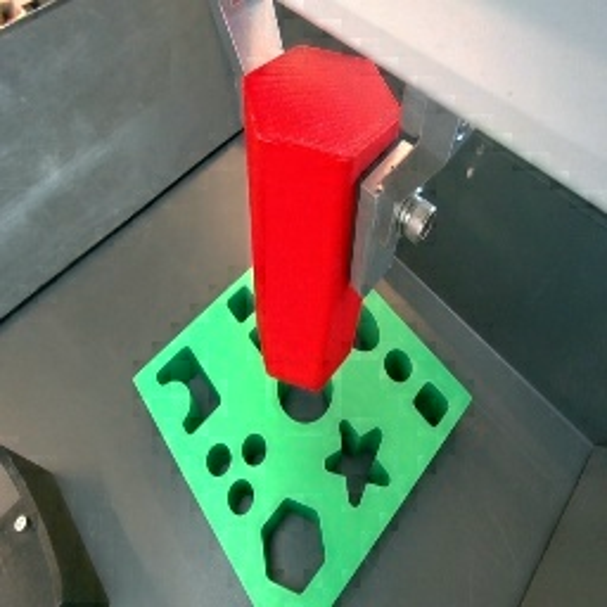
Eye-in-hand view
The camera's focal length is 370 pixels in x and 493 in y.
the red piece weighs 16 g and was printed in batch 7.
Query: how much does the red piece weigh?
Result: the red piece weighs 16 g.
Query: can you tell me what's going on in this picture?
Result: a metal gripper is holding a red hexagonal peg above a green board with holes of different shapes.
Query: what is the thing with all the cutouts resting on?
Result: it's resting on a flat dark grey surface.
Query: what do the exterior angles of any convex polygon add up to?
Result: 360 degrees
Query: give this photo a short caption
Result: robot gripper doing a shape-sorting task
Query: distance camera point [382, 190]
Give it in meters. Use a full sentence.
Result: Looking through the camera, point [382, 190] is about 0.11 meters away.
